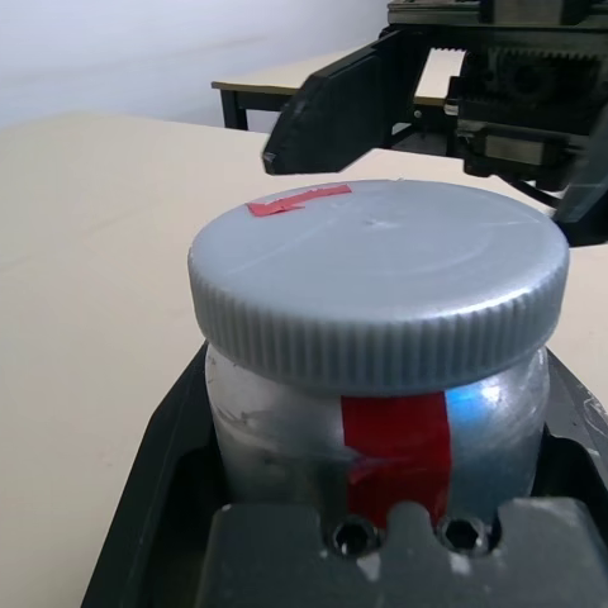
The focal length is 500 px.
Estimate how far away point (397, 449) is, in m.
0.068
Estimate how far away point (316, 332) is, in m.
0.061
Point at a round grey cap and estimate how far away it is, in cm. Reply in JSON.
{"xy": [383, 288], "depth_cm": 6.5}
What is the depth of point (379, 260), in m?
0.073
